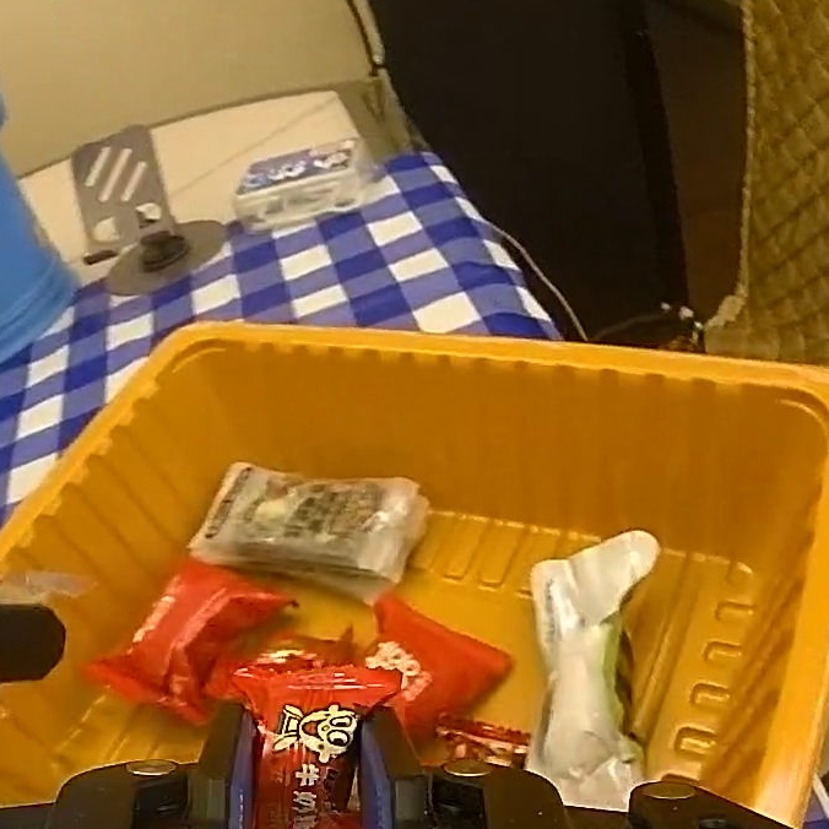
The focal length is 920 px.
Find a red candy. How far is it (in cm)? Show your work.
Pixel: (207, 603)
Endpoints: (139, 702), (234, 572)
Size in pixels = sqrt((234 - 139)^2 + (702 - 572)^2) = 161 px
True size: about 5.7 cm
Distance from the camera = focal length * true size / size in pixels = 920 * 5.7 / 161 = 32.6 cm
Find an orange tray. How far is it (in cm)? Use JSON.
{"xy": [541, 449], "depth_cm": 31.1}
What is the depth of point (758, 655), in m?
0.24
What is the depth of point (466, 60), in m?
0.87
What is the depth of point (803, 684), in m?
0.19
